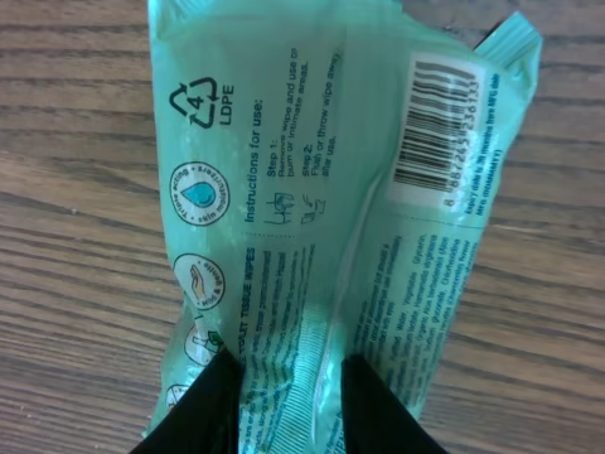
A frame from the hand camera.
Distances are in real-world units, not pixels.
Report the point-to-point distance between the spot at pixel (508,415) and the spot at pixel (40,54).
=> About 168 mm.
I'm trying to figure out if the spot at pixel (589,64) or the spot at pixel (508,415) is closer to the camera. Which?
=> The spot at pixel (589,64).
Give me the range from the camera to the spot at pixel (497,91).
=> About 86 mm.
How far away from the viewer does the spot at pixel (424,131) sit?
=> About 84 mm.
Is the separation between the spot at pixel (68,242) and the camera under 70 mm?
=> Nope.
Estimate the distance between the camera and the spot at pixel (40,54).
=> About 106 mm.
